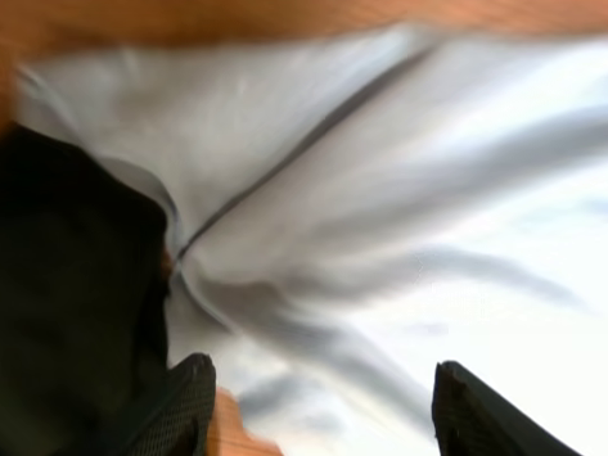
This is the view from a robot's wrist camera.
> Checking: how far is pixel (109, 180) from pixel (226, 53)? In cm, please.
Around 6.2cm.
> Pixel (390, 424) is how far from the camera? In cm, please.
Around 20.4cm.
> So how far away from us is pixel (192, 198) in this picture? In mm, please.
Around 164mm.
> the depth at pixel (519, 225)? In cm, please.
Around 16.5cm.
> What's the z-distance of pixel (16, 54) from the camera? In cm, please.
Around 14.7cm.
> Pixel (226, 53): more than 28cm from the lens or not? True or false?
False.
